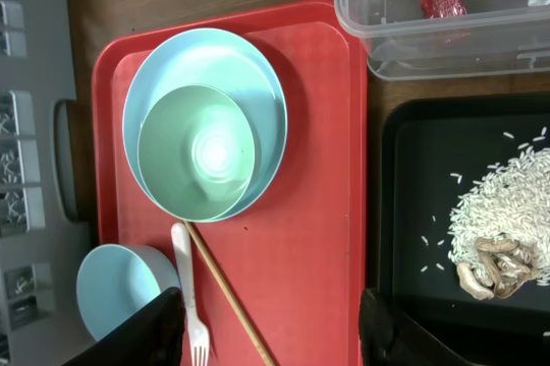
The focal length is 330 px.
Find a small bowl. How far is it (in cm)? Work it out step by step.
Location: (125, 275)
Endpoints: (78, 306), (160, 252)
Size in pixels = √((160 - 78)² + (306 - 252)²) = 98 px
True size ≈ 11.0 cm
Depth = focal length × true size / size in pixels = 330 × 11.0 / 98 = 37.0 cm
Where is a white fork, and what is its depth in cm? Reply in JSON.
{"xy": [198, 330], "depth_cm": 35.4}
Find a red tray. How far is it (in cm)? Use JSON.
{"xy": [286, 248], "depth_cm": 31.6}
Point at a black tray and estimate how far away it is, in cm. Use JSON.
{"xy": [444, 138], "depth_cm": 26.0}
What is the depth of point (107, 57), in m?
0.36
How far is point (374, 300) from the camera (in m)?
0.08
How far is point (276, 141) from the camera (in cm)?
30.3
